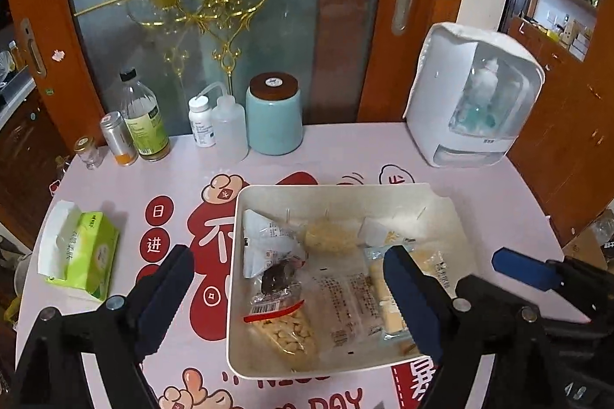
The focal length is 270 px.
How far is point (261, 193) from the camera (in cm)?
36.6
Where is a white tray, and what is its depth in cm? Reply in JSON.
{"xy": [240, 243], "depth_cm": 32.3}
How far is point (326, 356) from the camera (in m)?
0.252
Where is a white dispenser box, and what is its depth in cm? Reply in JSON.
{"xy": [474, 100], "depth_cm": 40.6}
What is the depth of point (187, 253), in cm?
10.7
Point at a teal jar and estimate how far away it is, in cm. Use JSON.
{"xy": [275, 116], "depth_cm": 45.4}
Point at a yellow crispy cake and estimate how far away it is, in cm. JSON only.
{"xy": [329, 237], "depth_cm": 35.8}
